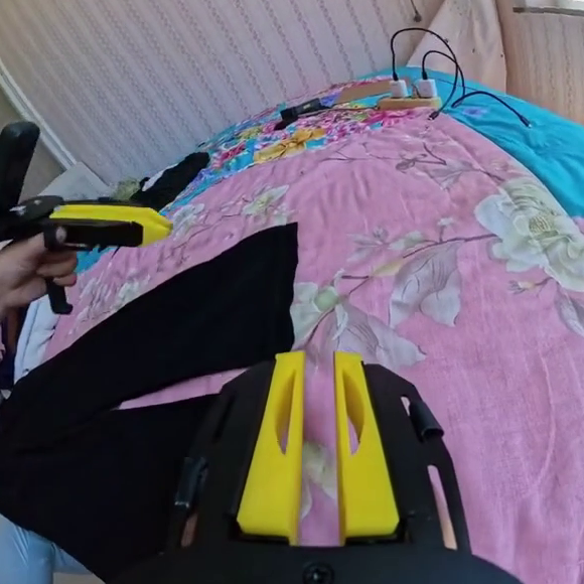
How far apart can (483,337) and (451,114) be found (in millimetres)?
465

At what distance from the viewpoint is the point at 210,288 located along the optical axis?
0.31 metres

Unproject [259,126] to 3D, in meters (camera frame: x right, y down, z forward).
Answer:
(-0.120, -0.574, 0.909)

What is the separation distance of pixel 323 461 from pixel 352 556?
0.340ft

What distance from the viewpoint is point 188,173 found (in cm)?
80.8

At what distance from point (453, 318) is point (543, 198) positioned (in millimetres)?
170

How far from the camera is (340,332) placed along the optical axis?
18.9 centimetres

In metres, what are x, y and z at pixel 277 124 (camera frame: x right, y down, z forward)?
(-0.051, -0.505, 0.789)

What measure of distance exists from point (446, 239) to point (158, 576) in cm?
25.0

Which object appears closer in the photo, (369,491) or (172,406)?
(369,491)

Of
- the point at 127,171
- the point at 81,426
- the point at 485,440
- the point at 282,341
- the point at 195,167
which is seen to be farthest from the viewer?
the point at 127,171

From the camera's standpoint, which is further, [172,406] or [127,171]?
[127,171]

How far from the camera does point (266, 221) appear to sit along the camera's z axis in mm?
362

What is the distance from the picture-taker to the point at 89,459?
22.1 cm

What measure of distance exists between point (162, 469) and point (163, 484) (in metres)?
0.01

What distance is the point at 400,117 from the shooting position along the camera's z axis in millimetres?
473

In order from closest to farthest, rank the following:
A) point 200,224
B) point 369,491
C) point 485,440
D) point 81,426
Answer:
point 369,491
point 485,440
point 81,426
point 200,224

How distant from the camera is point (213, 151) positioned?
3.146 feet

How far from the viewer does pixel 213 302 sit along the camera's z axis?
0.941ft

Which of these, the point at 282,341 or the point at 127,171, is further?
the point at 127,171

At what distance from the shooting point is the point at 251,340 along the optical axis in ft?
0.74

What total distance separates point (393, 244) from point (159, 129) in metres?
1.52

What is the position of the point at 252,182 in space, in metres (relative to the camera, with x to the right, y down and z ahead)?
(-0.072, -0.196, 0.494)
